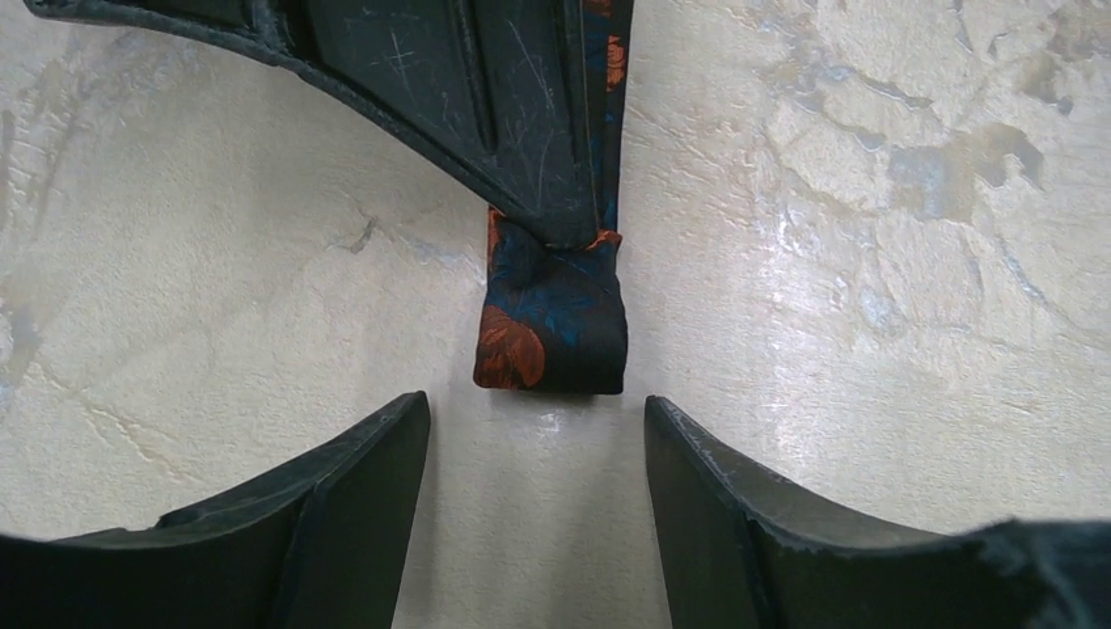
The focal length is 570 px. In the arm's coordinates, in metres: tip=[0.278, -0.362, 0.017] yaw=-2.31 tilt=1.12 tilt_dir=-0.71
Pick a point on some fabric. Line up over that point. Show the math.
Fabric: at (553, 330)
Spot straight below the gripper: (537, 413)
Gap right in the image ~ 0.006 m
Gap up in the image ~ 0.017 m
Image right, in the arm's axes = (cos(yaw), sin(yaw)) = (cos(-2.31), sin(-2.31)) = (-0.674, -0.739)
Image up, in the arm's axes = (-sin(yaw), cos(yaw)) = (0.739, -0.674)
Move = gap right * image right + gap up * image up = 0.006 * (-0.674, -0.739) + 0.017 * (0.739, -0.674) = (0.009, -0.016) m
Target = tip + move = (0.278, -0.362) + (0.009, -0.016) = (0.287, -0.378) m
Length of the move = sqrt(0.009**2 + (-0.016)**2) = 0.018 m
Lined up before the move (within 0.02 m)? 0.018 < 0.02, so yes
